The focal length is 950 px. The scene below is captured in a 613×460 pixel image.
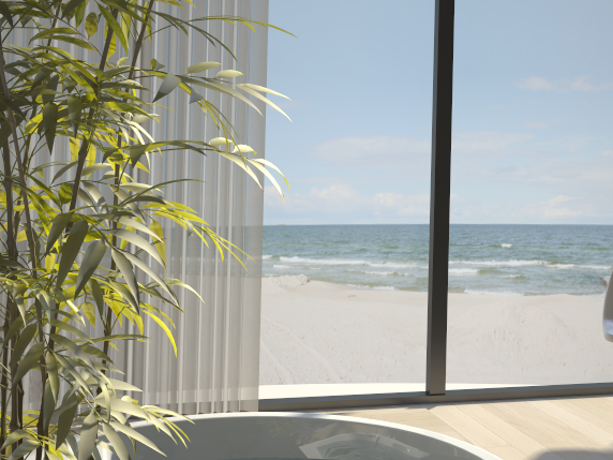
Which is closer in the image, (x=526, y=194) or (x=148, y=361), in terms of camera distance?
(x=148, y=361)

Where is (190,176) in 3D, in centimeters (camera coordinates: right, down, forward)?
(-48, -22, 395)

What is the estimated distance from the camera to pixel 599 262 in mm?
14679

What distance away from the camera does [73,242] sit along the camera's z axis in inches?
47.9

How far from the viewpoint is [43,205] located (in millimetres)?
1277

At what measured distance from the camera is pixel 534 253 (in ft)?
48.4

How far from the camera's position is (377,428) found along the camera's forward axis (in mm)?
3391

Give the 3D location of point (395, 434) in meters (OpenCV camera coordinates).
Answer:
(0.31, 0.71, 3.35)

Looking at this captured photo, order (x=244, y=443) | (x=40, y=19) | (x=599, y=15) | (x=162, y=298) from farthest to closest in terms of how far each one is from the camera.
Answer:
(x=599, y=15) → (x=40, y=19) → (x=244, y=443) → (x=162, y=298)

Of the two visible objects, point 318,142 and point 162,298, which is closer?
point 162,298

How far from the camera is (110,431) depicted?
1.31m

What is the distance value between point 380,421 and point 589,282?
39.5ft

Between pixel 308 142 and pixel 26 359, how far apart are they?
527 inches

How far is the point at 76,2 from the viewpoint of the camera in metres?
1.28

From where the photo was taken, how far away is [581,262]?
14.7 m

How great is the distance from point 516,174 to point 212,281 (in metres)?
11.4

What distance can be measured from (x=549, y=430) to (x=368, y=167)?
10910 millimetres

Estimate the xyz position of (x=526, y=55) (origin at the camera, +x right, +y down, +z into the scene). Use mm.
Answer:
(3457, -2738, 14549)

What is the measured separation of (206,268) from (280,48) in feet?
35.4

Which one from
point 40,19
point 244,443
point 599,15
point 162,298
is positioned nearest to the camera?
point 162,298

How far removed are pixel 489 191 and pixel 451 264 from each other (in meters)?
1.29

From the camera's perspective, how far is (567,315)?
14.8 metres

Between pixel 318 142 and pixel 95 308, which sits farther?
pixel 318 142
